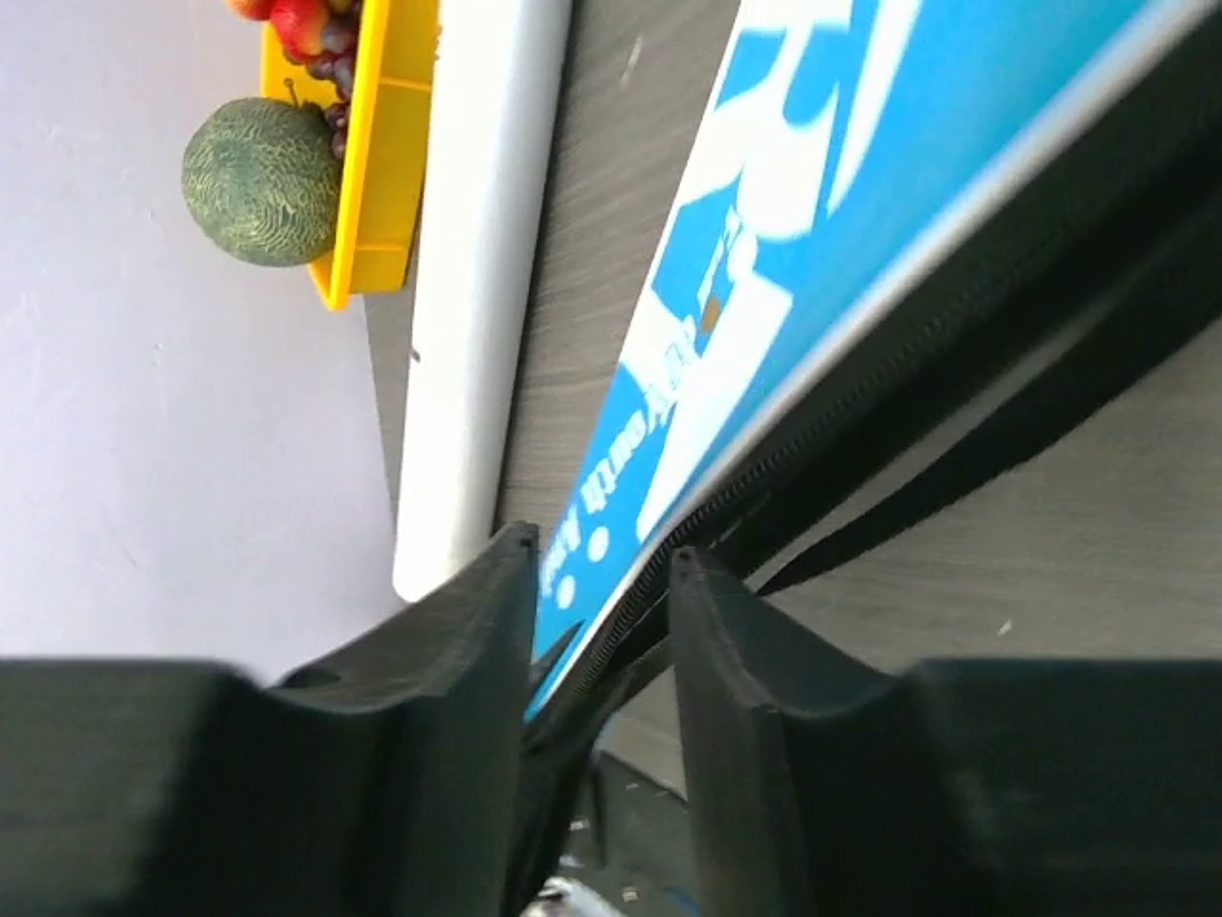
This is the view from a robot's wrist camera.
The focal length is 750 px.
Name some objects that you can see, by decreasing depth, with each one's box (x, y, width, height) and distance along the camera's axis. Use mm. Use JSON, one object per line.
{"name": "yellow plastic basket", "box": [260, 0, 179, 311], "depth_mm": 517}
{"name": "green melon", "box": [181, 97, 161, 170], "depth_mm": 511}
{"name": "purple grape bunch", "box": [307, 0, 56, 160], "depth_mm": 472}
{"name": "white cylindrical tube", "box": [393, 0, 178, 602], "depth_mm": 360}

